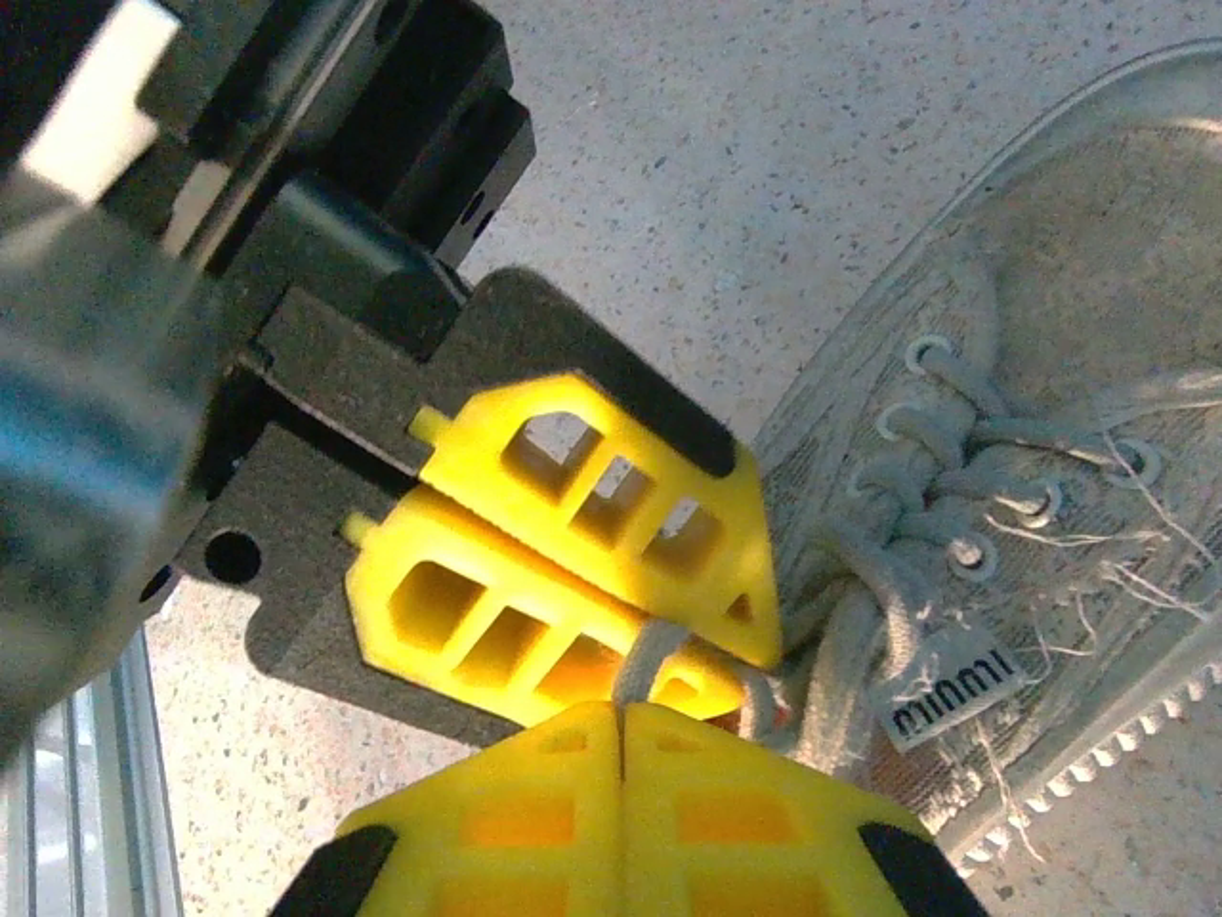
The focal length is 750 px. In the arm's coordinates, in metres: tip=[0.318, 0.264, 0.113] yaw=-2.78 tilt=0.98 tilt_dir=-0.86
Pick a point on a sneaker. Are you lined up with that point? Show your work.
Sneaker: pixel (990, 463)
Spot straight below the gripper: (822, 774)
Gap right in the image ≈ 0.049 m
Gap up in the image ≈ 0.048 m
Image right, in the arm's axes = (cos(yaw), sin(yaw)) = (cos(-2.78), sin(-2.78)) = (-0.935, -0.354)
Image up, in the arm's axes = (-sin(yaw), cos(yaw)) = (0.354, -0.935)
Move = gap right * image right + gap up * image up = 0.049 * (-0.935, -0.354) + 0.048 * (0.354, -0.935) = (-0.029, -0.062) m
Target = tip + move = (0.318, 0.264) + (-0.029, -0.062) = (0.289, 0.202) m
Length of the move = sqrt((-0.029)^2 + (-0.062)^2) = 0.068 m
Lined up (within 0.02 m)? 0.068 >= 0.02, so no
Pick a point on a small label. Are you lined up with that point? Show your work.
Small label: pixel (961, 669)
Spot straight below the gripper: (822, 774)
Gap right in the image ≈ 0.038 m
Gap up in the image ≈ 0.013 m
Image right, in the arm's axes = (cos(yaw), sin(yaw)) = (cos(-2.78), sin(-2.78)) = (-0.935, -0.354)
Image up, in the arm's axes = (-sin(yaw), cos(yaw)) = (0.354, -0.935)
Move = gap right * image right + gap up * image up = 0.038 * (-0.935, -0.354) + 0.013 * (0.354, -0.935) = (-0.031, -0.026) m
Target = tip + move = (0.318, 0.264) + (-0.031, -0.026) = (0.287, 0.238) m
Length of the move = sqrt((-0.031)^2 + (-0.026)^2) = 0.040 m
Lined up (within 0.02 m)? 0.040 >= 0.02, so no
